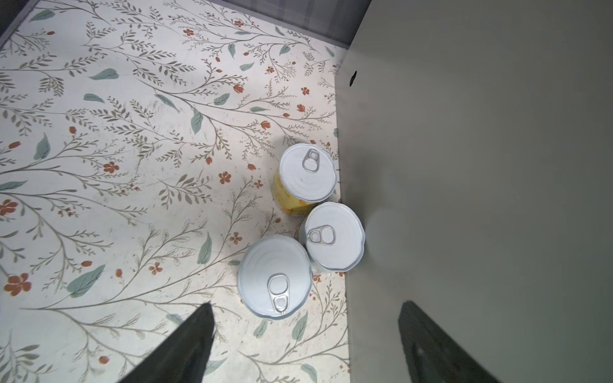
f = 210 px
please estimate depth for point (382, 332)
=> Point (382, 332) sits about 0.210m away.
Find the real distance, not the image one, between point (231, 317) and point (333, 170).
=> Around 0.199m.
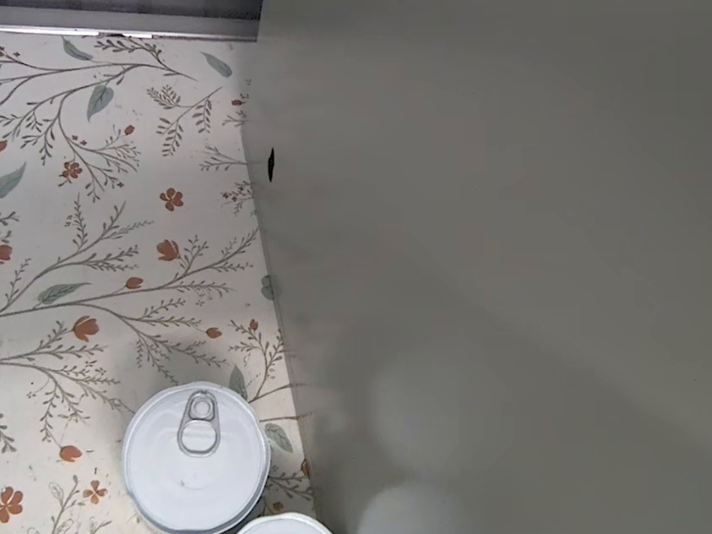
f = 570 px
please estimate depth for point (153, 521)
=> Point (153, 521) sits about 0.263m away.
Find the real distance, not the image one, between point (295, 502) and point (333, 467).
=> Around 0.057m.
